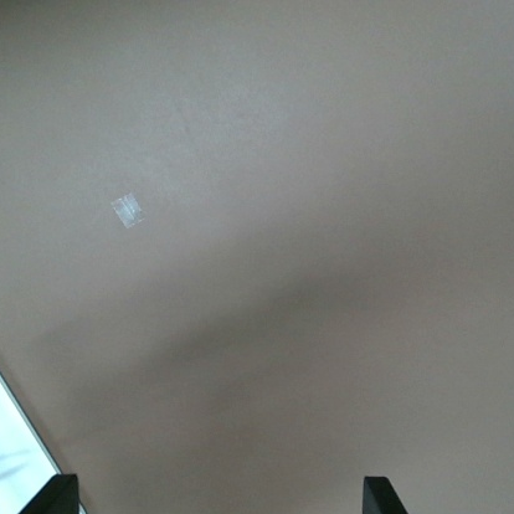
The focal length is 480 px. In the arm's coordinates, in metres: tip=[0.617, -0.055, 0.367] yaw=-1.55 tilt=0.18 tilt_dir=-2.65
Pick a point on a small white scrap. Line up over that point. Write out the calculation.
Small white scrap: pixel (127, 207)
Going straight down, the gripper lands at: (214, 275)
Offset right in the picture ≈ -0.088 m
Offset up in the picture ≈ 0.076 m
Picture right, in the arm's axes = (cos(yaw), sin(yaw)) = (cos(-1.55), sin(-1.55)) = (0.021, -1.000)
Picture up, in the arm's axes = (-sin(yaw), cos(yaw)) = (1.000, 0.021)
Move = offset right × picture right + offset up × picture up = -0.088 × (0.021, -1.000) + 0.076 × (1.000, 0.021) = (0.074, 0.090) m
Goal = tip + move = (0.617, -0.055) + (0.074, 0.090) = (0.691, 0.035) m
Length of the move = √(0.074² + 0.090²) = 0.117 m
Lined up already (within 0.02 m)? 0.117 ≥ 0.02, so no
